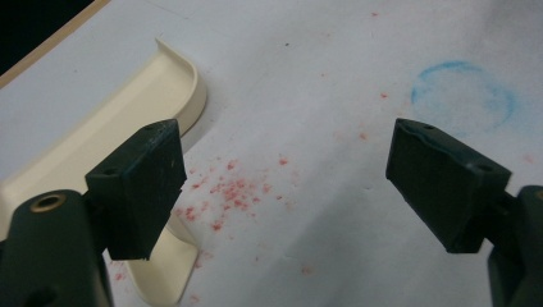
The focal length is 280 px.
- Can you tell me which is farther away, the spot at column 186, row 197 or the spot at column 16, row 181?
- I think the spot at column 16, row 181.
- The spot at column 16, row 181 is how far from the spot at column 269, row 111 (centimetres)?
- I'd say 21.2 cm.
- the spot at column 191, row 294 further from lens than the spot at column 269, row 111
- no
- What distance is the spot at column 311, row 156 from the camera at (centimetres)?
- Close to 15.4 cm.
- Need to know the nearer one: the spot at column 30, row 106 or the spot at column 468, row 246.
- The spot at column 468, row 246 is in front.
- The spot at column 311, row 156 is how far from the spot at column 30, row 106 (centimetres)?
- About 29.4 cm, straight-line.
